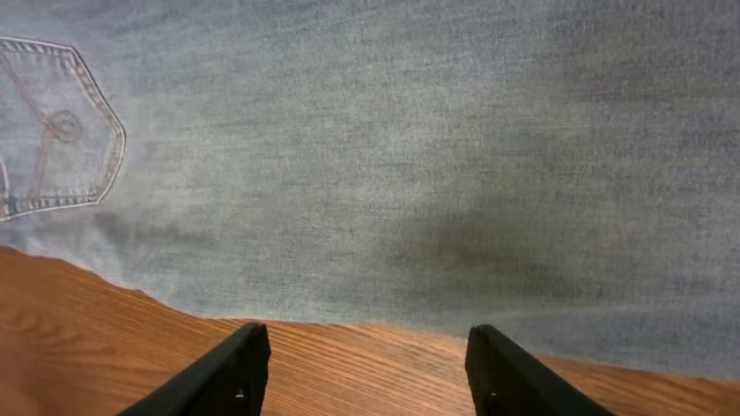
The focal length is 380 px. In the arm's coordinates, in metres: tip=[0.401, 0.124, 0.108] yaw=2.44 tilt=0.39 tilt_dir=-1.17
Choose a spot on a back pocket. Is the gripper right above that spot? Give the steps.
Back pocket: pixel (58, 128)
Going straight down, the gripper lands at: (444, 220)
Offset right in the image ≈ -0.298 m
Offset up in the image ≈ 0.041 m
Image right, in the arm's axes = (cos(yaw), sin(yaw)) = (cos(2.44), sin(2.44)) = (-0.764, 0.645)
Image up, in the arm's axes = (-sin(yaw), cos(yaw)) = (-0.645, -0.764)
Move = offset right × image right + offset up × image up = -0.298 × (-0.764, 0.645) + 0.041 × (-0.645, -0.764) = (0.201, -0.224) m
New position = tip + move = (0.401, 0.124) + (0.201, -0.224) = (0.602, -0.100) m
Distance to move = √(0.201² + (-0.224)²) = 0.301 m
Lined up (within 0.02 m)? 0.301 ≥ 0.02, so no
